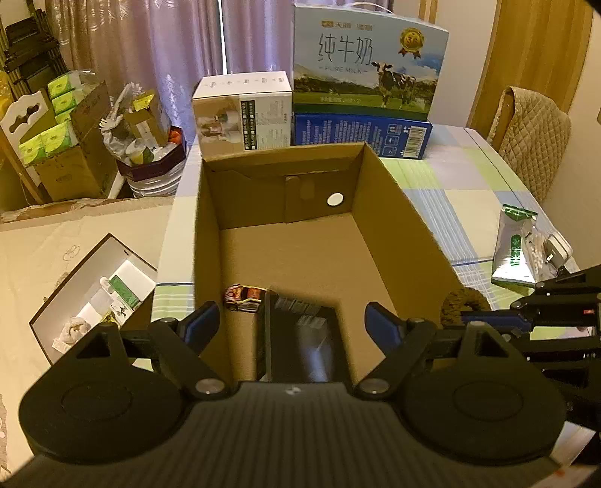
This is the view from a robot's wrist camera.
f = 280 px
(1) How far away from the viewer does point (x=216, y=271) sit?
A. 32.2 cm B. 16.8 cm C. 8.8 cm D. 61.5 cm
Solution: A.
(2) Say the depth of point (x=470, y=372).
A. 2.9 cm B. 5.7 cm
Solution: B.
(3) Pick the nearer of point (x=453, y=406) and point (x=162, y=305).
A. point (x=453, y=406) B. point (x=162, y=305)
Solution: A.
